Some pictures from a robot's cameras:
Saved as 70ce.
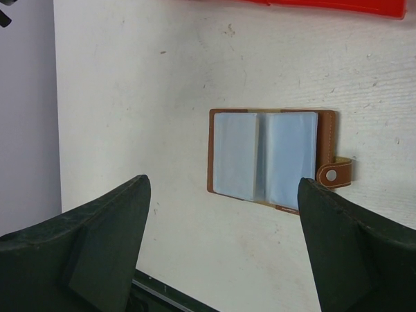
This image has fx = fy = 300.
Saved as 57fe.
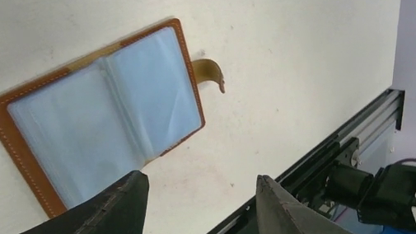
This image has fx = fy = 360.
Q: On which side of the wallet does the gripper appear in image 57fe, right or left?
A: Right
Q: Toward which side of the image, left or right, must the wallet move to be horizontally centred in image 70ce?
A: Left
